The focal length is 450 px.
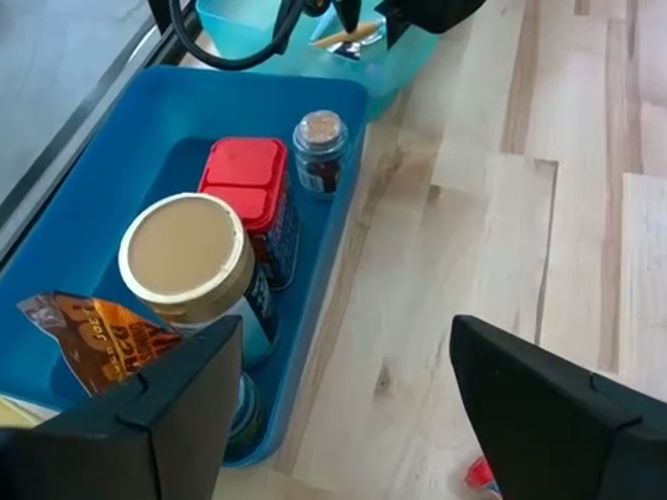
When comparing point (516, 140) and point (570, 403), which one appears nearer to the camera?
point (570, 403)

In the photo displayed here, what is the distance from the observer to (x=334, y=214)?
10.19 inches

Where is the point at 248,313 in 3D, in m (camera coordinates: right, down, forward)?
(-0.044, 0.032, 0.227)

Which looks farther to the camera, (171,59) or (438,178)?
(171,59)

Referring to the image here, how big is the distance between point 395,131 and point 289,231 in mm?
145

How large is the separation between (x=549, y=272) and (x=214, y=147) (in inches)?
9.08

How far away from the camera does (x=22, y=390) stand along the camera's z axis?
10.15 inches

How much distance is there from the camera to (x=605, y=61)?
400mm

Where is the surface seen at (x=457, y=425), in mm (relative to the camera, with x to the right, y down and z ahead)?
(71, 100, 259)

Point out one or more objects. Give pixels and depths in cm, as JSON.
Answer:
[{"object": "red-lidded box", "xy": [245, 179], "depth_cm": 25.5}, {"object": "beige-lidded can", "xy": [184, 256], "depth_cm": 20.2}, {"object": "blue bin", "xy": [110, 181], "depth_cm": 33.0}, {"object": "snack bag", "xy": [97, 334], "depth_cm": 20.0}, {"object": "small jar", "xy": [318, 146], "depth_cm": 30.1}]

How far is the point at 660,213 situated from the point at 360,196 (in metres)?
0.207

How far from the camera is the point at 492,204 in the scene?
0.334 meters

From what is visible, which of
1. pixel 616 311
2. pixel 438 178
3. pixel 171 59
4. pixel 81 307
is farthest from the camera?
pixel 171 59

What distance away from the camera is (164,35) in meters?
0.451

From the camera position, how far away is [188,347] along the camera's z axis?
83 millimetres

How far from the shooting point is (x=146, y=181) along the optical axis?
364 millimetres

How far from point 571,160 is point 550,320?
0.135 metres

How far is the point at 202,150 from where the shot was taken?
1.263 feet
